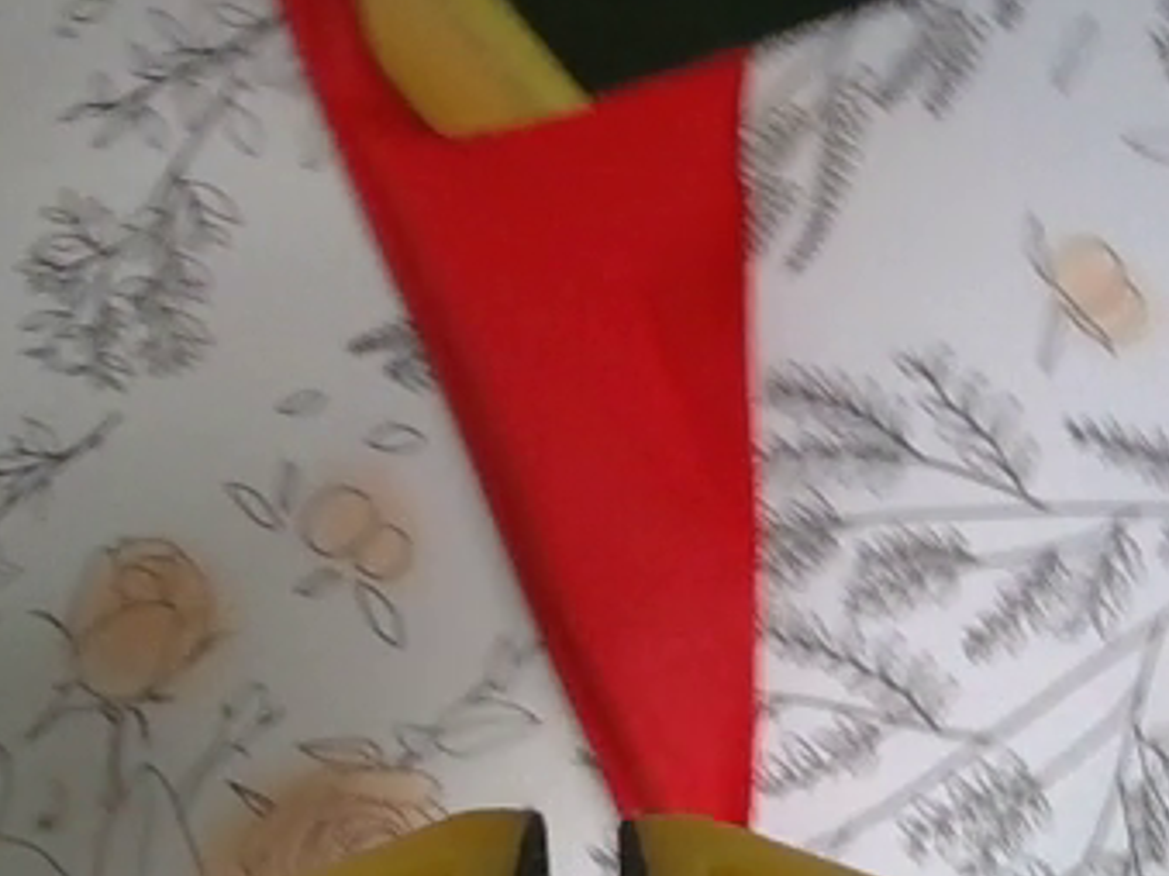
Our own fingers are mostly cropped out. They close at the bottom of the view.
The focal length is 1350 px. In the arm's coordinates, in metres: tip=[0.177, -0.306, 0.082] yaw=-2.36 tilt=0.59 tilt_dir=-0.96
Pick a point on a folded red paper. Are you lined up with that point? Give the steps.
Folded red paper: pixel (567, 329)
Where the gripper would land: (516, 742)
Gap right in the picture ≈ 0.006 m
Gap up in the picture ≈ 0.050 m
Picture right, in the arm's axes = (cos(yaw), sin(yaw)) = (cos(-2.36), sin(-2.36)) = (-0.710, -0.704)
Picture up, in the arm's axes = (-sin(yaw), cos(yaw)) = (0.704, -0.710)
Move = gap right · picture right + gap up · picture up = 0.006 · (-0.710, -0.704) + 0.050 · (0.704, -0.710) = (0.031, -0.040) m
Goal = tip + move = (0.177, -0.306) + (0.031, -0.040) = (0.208, -0.346) m
Distance to move = √(0.031² + (-0.040)²) = 0.051 m
Lined up (within 0.02 m)? 0.051 ≥ 0.02, so no
